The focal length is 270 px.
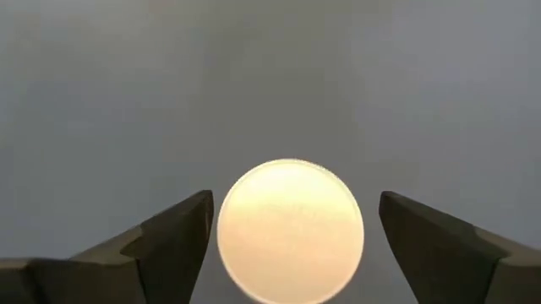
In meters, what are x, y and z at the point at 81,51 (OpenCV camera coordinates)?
(-0.141, -0.076, 0.199)

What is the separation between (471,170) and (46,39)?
0.995 ft

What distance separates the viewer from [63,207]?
0.160m

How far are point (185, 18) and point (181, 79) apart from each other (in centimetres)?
5.4

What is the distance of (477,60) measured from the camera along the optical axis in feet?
0.576

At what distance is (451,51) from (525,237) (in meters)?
0.118

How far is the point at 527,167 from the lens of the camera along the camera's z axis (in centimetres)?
15.1

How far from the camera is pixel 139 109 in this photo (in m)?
0.179

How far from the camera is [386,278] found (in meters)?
0.137

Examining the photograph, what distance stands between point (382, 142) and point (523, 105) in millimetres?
89

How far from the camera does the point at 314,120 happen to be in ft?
0.553

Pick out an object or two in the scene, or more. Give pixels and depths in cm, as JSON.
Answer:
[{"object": "white cap", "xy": [290, 230], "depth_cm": 8.5}]

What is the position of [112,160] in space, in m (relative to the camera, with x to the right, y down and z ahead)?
(-0.100, 0.004, 0.168)

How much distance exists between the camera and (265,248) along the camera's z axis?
0.084 m

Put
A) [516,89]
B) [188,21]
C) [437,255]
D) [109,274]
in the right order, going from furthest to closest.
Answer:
[188,21] > [516,89] > [437,255] > [109,274]

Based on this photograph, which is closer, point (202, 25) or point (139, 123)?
point (139, 123)

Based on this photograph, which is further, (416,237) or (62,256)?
(62,256)

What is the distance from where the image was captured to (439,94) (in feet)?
0.555
